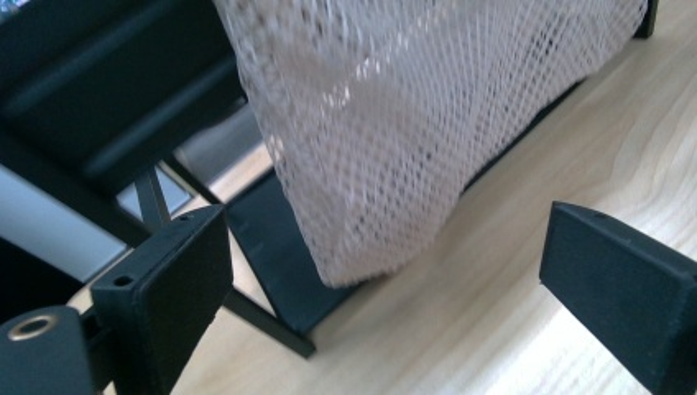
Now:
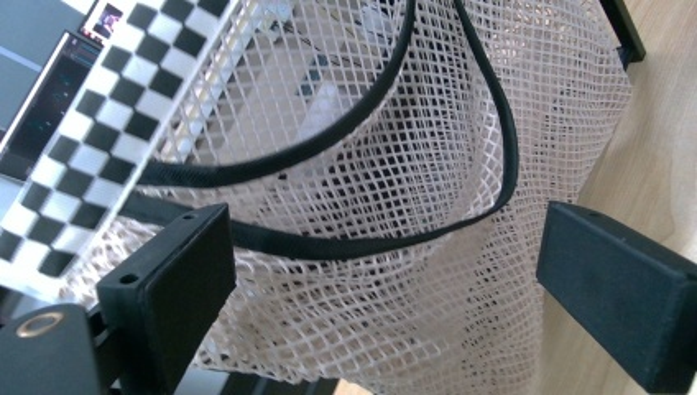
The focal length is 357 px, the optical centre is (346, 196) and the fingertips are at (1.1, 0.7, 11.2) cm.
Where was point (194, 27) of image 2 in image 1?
out of view
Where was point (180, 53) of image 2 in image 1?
out of view
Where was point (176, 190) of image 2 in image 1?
out of view
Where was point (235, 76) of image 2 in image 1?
out of view
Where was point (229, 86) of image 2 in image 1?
out of view
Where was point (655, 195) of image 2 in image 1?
[605, 147]
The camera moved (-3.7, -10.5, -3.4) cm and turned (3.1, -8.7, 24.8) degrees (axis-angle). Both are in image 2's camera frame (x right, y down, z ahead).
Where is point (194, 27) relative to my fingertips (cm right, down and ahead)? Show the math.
Same point in image 1: out of view, so can't triangulate
Depth ~ 11.9 cm
Right of the camera = (x - centre x) * depth / focal length = (194 - 346) * 11.9 / 357 = -5.1 cm
Down from the camera = (y - centre y) * depth / focal length = (27 - 196) * 11.9 / 357 = -5.6 cm
Offset = (right, down, depth) - fingertips = (-5.1, -5.6, 11.9) - (1.1, 0.7, 11.2) = (-6.2, -6.3, 0.7) cm
Between the fingers? no
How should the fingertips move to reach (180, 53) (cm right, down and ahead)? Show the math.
Same point in image 1: out of view, so can't triangulate
Depth ~ 11.8 cm
Right of the camera = (x - centre x) * depth / focal length = (180 - 346) * 11.8 / 357 = -5.5 cm
Down from the camera = (y - centre y) * depth / focal length = (53 - 196) * 11.8 / 357 = -4.7 cm
Offset = (right, down, depth) - fingertips = (-5.5, -4.7, 11.8) - (1.1, 0.7, 11.2) = (-6.6, -5.4, 0.6) cm
Between the fingers? no
